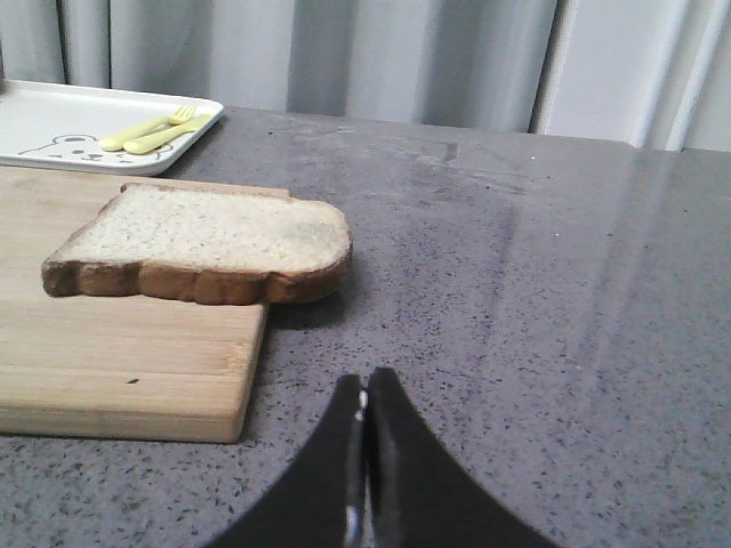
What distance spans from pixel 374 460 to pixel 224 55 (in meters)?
0.75

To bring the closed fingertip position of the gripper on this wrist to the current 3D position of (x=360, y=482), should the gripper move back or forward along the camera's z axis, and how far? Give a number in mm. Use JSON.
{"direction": "back", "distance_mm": 41}

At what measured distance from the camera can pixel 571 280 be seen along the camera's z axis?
1.195 feet

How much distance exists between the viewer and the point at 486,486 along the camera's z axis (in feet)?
0.67

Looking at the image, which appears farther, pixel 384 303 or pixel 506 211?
pixel 506 211

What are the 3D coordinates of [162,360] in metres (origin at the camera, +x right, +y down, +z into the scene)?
(-0.080, 0.040, 0.226)

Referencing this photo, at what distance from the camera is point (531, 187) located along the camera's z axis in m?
0.54

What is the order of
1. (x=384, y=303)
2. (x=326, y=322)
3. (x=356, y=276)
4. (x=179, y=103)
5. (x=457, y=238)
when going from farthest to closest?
(x=179, y=103) → (x=457, y=238) → (x=356, y=276) → (x=384, y=303) → (x=326, y=322)

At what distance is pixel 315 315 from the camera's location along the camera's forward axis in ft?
0.98

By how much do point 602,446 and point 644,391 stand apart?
0.05m

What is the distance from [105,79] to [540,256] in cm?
59.9

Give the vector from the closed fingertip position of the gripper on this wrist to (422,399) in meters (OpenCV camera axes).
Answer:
(0.023, 0.028, 0.128)

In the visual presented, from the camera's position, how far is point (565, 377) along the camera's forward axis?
269 mm

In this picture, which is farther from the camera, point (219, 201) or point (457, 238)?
point (457, 238)

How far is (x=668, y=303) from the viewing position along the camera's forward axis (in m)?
0.35

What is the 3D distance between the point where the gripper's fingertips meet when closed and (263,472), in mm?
103

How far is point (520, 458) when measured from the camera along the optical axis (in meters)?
0.22

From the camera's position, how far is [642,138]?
0.73m

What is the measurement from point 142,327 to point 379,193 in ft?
0.90

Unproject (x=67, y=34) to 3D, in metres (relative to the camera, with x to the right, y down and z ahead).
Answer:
(-0.361, -0.278, 0.696)

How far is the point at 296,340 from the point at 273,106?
544 millimetres

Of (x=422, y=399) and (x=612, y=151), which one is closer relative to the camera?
(x=422, y=399)

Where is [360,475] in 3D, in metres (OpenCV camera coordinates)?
(0.000, 0.029, 0.078)

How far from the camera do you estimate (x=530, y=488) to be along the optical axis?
20.7cm

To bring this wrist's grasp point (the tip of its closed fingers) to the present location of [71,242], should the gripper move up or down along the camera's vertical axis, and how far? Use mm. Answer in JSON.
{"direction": "up", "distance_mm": 41}

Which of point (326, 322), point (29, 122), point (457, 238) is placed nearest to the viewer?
point (326, 322)

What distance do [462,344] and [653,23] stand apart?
0.59 m
